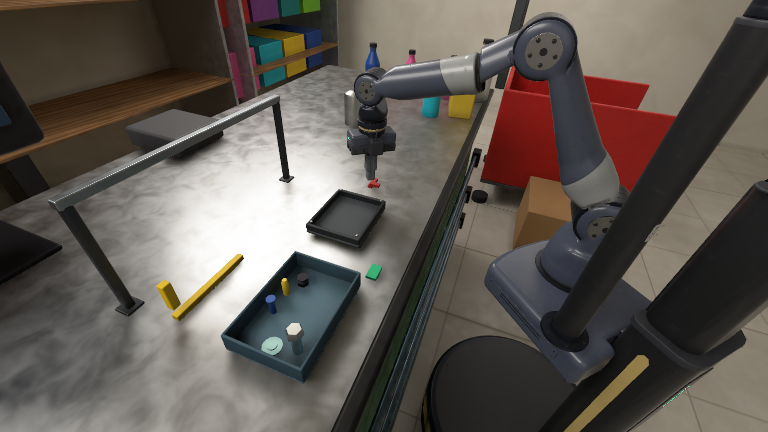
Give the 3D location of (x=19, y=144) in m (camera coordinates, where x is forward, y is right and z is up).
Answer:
(0.638, -0.698, 0.137)

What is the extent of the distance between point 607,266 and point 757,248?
0.170 m

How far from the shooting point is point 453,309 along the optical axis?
178.1 centimetres

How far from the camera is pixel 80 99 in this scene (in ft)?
7.096

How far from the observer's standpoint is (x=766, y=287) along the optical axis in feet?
1.471

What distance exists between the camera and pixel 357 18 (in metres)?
4.384

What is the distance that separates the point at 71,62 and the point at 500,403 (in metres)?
3.136

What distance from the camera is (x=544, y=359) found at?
1305 millimetres

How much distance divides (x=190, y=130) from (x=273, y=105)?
1.230ft

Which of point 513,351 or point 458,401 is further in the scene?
point 513,351

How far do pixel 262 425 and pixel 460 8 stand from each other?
14.854 ft

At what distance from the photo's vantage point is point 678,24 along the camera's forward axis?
3318 mm

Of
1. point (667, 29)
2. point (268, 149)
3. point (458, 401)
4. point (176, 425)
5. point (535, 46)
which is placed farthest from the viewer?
point (667, 29)

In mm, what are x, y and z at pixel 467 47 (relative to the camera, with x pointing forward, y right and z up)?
(4108, 1030, 2079)

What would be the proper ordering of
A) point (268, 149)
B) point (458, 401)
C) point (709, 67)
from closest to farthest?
1. point (709, 67)
2. point (268, 149)
3. point (458, 401)

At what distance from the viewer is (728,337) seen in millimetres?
559

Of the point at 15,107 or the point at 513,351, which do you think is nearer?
the point at 15,107

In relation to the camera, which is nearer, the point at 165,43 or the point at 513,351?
the point at 513,351

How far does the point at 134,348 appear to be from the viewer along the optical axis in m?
0.511

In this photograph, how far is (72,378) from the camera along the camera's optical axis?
1.548 feet

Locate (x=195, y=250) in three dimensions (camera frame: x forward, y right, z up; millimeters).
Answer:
(682, -386, -71)

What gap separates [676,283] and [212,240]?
0.863m

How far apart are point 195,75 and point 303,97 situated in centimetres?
182.9
